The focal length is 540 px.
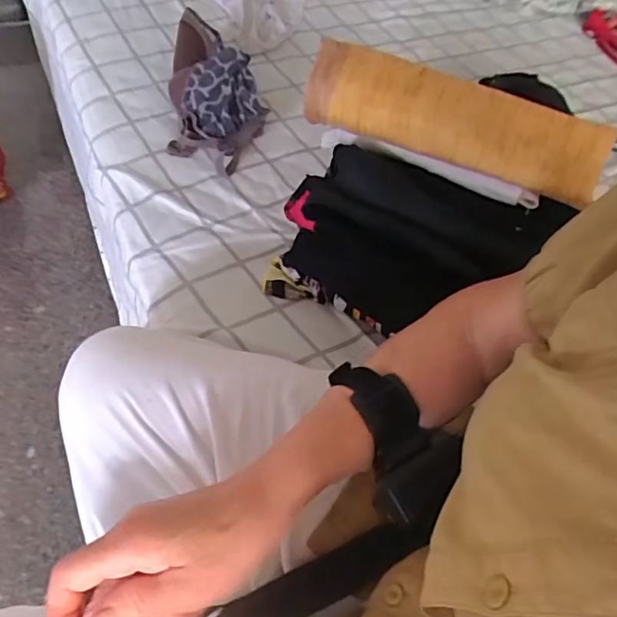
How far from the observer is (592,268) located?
275mm

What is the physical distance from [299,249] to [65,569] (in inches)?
14.18

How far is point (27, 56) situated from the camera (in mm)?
1618

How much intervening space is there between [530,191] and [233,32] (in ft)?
1.90

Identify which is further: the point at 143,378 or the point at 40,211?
the point at 40,211

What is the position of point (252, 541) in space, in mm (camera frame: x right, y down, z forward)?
(-31, 128, 301)

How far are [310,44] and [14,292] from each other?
2.289ft

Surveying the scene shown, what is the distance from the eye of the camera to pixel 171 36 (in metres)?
0.84

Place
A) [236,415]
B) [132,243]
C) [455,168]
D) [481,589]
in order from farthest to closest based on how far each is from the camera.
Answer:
[132,243] > [455,168] > [236,415] > [481,589]

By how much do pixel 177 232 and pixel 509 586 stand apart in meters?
0.50

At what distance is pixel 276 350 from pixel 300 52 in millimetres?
569

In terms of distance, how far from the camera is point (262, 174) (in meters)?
0.69

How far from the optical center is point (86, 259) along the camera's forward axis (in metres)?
1.05

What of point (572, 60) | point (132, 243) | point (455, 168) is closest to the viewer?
point (455, 168)

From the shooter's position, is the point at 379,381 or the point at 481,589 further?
the point at 379,381

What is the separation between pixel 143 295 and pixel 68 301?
480mm

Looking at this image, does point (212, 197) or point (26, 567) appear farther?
point (26, 567)

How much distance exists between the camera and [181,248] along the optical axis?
0.60 meters

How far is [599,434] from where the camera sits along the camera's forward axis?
0.691ft

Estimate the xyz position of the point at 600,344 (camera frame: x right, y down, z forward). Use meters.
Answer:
(0.120, 0.014, 0.227)

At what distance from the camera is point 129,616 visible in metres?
0.28

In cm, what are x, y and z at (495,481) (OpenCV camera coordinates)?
(8.5, 7.9, 25.3)

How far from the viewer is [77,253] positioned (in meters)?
1.07
